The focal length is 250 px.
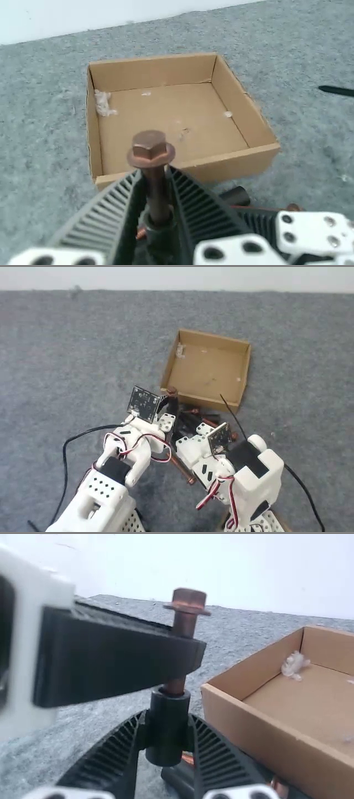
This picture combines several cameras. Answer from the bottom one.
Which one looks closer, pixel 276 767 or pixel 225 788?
pixel 225 788

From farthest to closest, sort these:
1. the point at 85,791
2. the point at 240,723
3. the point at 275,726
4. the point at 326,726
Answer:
the point at 326,726, the point at 240,723, the point at 275,726, the point at 85,791

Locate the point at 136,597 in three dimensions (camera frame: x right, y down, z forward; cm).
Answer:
(-12.8, -18.9, 67.4)

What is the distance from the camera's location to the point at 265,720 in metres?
0.142

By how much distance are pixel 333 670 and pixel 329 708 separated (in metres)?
0.061

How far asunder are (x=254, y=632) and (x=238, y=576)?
14.6 cm

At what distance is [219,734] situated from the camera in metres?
0.100

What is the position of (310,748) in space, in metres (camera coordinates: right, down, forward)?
(0.063, 0.041, 0.124)

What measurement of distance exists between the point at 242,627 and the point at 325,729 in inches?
9.61

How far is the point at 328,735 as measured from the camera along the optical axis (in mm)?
182

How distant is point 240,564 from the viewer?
1.490ft

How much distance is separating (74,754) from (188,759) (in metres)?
0.091

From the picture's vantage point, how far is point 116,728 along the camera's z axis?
0.337ft

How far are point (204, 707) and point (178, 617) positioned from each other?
10.5cm

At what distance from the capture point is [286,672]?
0.251 metres

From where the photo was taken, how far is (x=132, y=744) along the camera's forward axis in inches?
3.77

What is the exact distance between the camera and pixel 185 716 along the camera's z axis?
11.3 cm

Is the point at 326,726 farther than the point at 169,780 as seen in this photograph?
Yes

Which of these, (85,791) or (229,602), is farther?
(229,602)

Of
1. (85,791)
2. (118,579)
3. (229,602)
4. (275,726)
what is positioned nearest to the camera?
(85,791)

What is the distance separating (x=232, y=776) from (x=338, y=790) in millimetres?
74

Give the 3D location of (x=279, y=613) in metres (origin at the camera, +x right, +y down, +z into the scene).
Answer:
(0.171, -0.094, 0.443)

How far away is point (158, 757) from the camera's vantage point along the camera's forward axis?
0.375 ft
